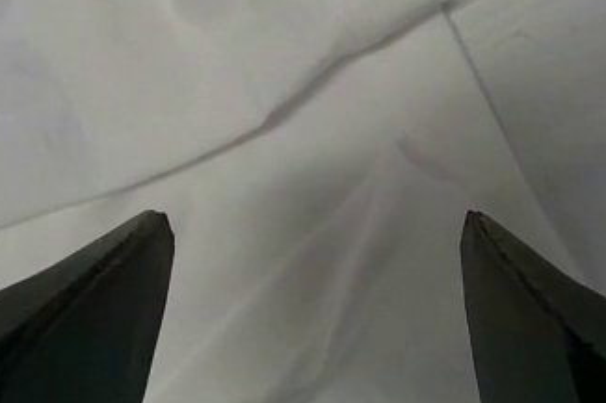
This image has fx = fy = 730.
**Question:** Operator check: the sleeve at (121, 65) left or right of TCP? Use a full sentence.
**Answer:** Relative to the gripper, the sleeve at (121, 65) is on the left.

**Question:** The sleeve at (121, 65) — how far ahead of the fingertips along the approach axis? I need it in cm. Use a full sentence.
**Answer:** Looking down the gripper's axis, the fingertips are behind the sleeve at (121, 65) by 6.0 centimetres.

